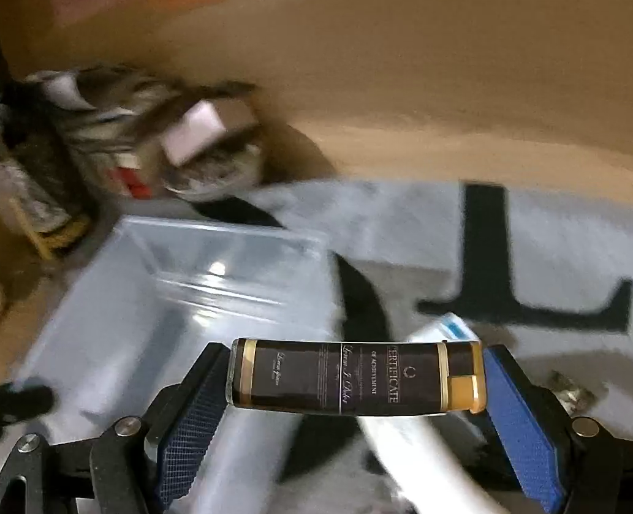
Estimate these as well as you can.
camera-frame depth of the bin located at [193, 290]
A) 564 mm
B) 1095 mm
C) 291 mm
C
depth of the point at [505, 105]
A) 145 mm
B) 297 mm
B
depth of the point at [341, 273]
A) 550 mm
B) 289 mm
B
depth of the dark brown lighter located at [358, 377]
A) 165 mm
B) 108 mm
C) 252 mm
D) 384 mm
B
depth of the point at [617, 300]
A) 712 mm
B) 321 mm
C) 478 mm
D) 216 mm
D
